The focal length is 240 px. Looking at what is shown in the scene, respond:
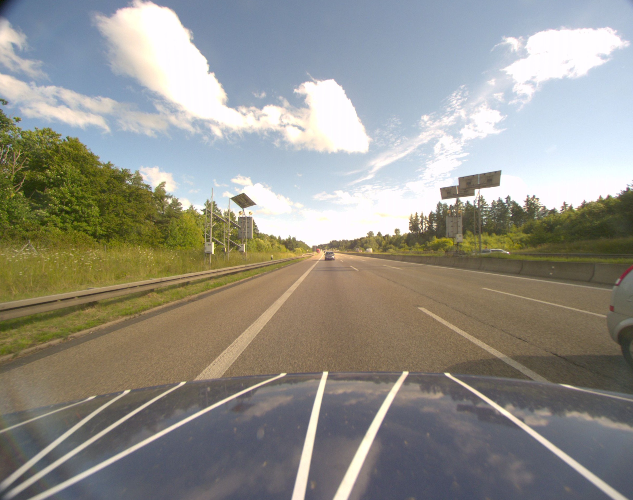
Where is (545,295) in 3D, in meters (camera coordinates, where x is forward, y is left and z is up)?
(3.73, -3.77, -0.74)

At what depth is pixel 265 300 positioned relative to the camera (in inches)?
335

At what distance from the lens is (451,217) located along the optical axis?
21533 millimetres

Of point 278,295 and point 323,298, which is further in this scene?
point 278,295

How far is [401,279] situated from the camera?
42.0 feet

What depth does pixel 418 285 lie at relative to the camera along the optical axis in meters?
10.7

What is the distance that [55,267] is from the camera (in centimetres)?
976

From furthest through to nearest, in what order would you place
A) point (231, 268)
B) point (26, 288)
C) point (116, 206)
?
point (116, 206), point (231, 268), point (26, 288)

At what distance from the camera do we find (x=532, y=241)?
48479mm

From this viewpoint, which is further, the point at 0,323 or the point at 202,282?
the point at 202,282

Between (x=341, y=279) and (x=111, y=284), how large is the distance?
34.9 feet

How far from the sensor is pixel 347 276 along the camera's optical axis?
50.7 ft

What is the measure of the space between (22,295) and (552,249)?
50.4 m

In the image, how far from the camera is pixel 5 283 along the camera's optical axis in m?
7.23

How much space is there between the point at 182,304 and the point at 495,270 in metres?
17.2

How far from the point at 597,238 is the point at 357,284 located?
159 ft

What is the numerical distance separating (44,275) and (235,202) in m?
15.4

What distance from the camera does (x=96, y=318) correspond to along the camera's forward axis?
19.5 ft

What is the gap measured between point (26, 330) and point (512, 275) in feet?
62.0

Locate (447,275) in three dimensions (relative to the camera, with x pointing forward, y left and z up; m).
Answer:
(13.85, -7.88, -1.54)

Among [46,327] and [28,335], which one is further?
[46,327]

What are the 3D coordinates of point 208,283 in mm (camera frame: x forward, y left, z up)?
(11846, 5244, -1633)

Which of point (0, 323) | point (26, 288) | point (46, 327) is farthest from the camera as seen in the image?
point (26, 288)
